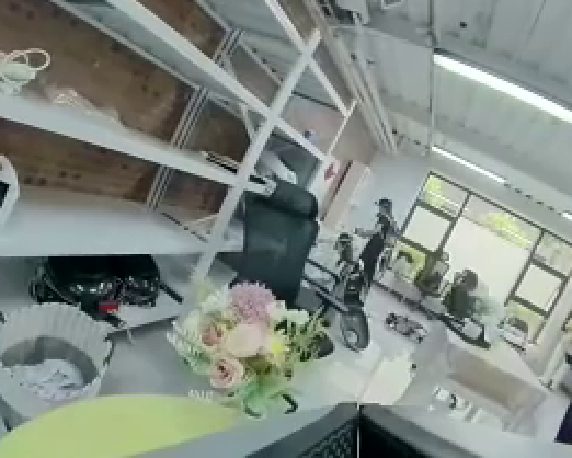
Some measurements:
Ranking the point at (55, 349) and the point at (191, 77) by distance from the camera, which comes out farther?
The point at (191, 77), I'd say.
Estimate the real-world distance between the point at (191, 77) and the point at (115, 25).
Around 2.0 feet, point to point.
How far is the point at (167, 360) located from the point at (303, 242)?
Straight line: 3.5 feet.
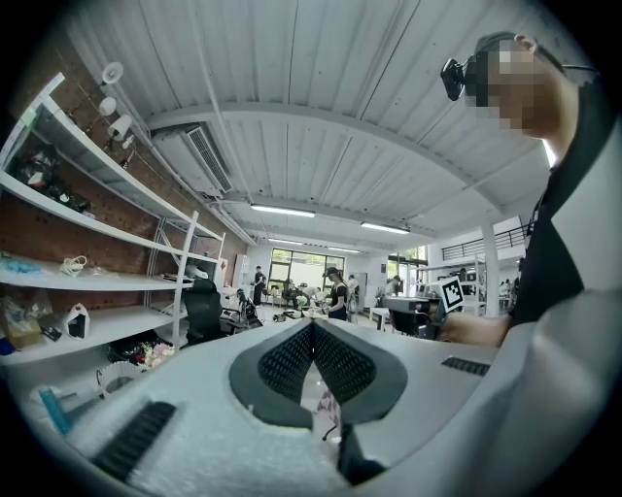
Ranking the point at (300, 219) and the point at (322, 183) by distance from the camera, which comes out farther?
The point at (300, 219), I'd say.
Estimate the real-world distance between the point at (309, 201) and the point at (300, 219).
Around 3.6 feet, point to point.
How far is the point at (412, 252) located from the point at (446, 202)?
Straight line: 9.3 feet.
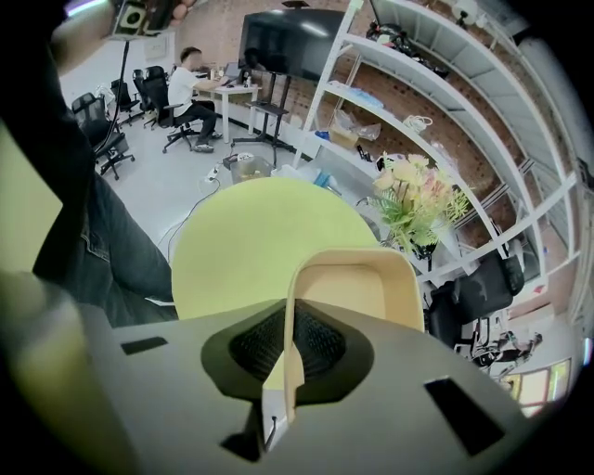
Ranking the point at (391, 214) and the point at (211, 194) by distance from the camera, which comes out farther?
The point at (211, 194), I'd say.
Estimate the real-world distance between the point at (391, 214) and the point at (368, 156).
Around 4.0 feet, point to point.
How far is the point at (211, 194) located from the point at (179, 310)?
Straight line: 4.3 feet.
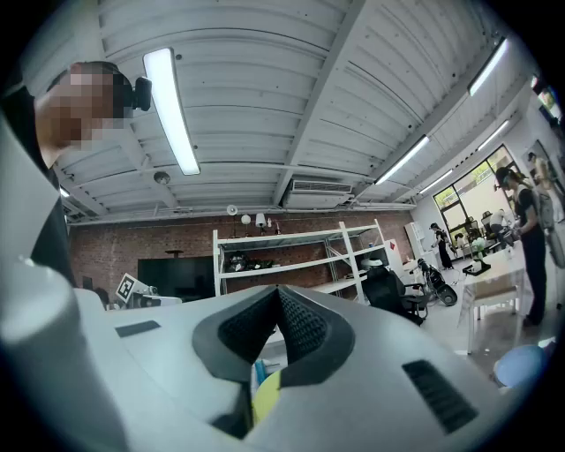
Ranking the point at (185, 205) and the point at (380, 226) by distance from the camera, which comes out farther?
The point at (380, 226), I'd say.
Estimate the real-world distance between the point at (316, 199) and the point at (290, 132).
Around 4.6 feet, point to point.
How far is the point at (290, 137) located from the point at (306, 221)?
Straight line: 5.8 feet.
